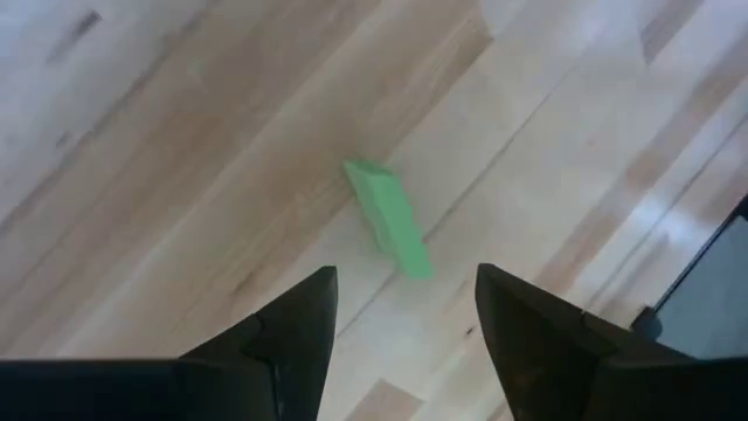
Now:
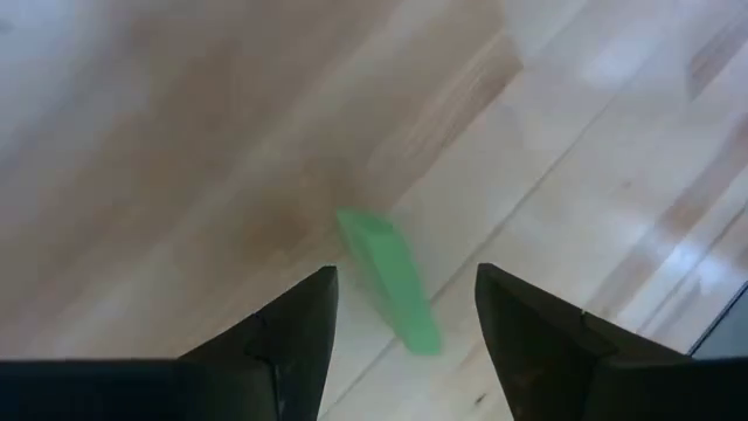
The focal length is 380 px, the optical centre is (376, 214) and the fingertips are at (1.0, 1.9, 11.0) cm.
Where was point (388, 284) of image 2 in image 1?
[388, 223]
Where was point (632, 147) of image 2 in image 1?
[593, 110]
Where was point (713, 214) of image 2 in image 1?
[673, 173]
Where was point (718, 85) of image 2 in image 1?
[669, 52]
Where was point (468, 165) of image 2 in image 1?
[451, 123]
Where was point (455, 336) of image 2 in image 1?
[446, 272]
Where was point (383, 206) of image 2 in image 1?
[382, 154]
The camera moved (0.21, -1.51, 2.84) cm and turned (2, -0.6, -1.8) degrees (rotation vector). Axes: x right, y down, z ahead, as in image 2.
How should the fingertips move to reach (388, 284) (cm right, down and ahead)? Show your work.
In image 1: (388, 223)
Lens distortion: small
Corrected for the turn = (388, 223) rotated by (-2, 0.6, 1.8) degrees = (392, 237)
Shift in y = 237 − 284 = -47 px
Pixels from centre = 237 − 214 = 23 px
Depth = (focal length × move down − pixels from centre × move ahead) / shift = (380 × (-1.51) − 23 × 2.84) / (-47) = (-573.8 − 65.32) / (-47) = -639.12 / (-47) = 13.6 cm
Right of the camera = (x − centre x) × depth / focal length = (388 − 376) × 13.6 / 380 = 0.4 cm
Down from the camera = (y − centre y) × depth / focal length = (284 − 214) × 13.6 / 380 = 2.5 cm
Offset = (right, down, depth) − fingertips = (0.4, 2.5, 13.6) − (1.0, 1.9, 11.0) = (-0.6, 0.6, 2.6) cm
Between the fingers? no
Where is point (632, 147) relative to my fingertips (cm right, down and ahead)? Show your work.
In image 1: (593, 110)
Lens distortion: small
Corrected for the turn = (593, 110) rotated by (-2, 0.6, 1.8) degrees = (599, 130)
Shift in x = 599 − 632 = -33 px
Pixels from centre = 599 − 376 = 223 px
Depth = (focal length × move right − pixels from centre × move ahead) / shift = (380 × 0.21 − 223 × 2.84) / (-33) = (79.8 − 633.32) / (-33) = -553.52 / (-33) = 16.8 cm
Right of the camera ≈ 11.5 cm
Down from the camera ≈ -3.0 cm
Offset = (right, down, depth) − fingertips = (11.5, -3.0, 16.8) − (1.0, 1.9, 11.0) = (10.5, -4.9, 5.8) cm
Between the fingers? no
